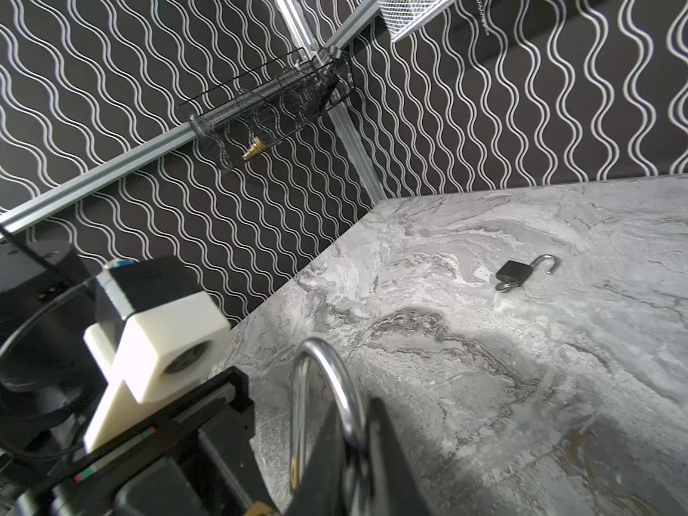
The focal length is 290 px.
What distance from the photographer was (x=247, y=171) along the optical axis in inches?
28.75

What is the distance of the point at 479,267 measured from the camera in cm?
40.6

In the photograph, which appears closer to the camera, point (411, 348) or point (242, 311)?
point (411, 348)

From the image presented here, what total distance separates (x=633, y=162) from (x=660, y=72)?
0.367 ft

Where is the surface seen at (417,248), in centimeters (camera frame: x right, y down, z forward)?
(13.9, -1.7, 53.9)

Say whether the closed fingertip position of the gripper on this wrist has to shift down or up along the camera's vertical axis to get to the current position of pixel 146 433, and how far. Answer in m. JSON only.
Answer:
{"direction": "down", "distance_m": 0.033}

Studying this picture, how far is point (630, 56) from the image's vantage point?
352 millimetres

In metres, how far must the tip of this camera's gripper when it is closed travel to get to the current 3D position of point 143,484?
0.102

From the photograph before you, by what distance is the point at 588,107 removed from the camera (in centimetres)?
41.3

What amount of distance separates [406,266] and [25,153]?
0.701 meters

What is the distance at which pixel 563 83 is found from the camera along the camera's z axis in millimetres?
420

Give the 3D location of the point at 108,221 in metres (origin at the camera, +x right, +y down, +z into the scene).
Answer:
(-0.474, -0.069, 0.603)

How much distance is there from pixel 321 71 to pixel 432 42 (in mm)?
292

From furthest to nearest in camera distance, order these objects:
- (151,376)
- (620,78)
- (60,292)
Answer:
(620,78) > (60,292) > (151,376)

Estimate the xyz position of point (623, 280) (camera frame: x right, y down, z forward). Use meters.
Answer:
(0.282, 0.021, 0.278)

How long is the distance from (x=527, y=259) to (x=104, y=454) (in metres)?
0.429

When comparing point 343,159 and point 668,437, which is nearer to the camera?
point 668,437

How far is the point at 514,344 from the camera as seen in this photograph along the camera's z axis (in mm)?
290

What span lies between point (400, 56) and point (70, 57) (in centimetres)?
63.3

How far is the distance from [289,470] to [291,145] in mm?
688

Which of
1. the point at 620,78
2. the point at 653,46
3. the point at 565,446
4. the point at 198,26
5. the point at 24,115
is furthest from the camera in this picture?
the point at 198,26

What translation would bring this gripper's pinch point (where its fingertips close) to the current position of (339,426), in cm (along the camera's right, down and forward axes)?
(-0.4, -0.5, -1.6)

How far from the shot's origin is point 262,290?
782 mm

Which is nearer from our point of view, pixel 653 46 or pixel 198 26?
pixel 653 46

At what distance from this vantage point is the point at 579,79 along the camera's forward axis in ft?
1.322

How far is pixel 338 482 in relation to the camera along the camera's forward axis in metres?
0.065

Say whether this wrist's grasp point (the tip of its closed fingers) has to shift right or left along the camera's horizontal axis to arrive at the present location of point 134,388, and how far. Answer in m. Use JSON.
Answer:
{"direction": "left", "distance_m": 0.080}
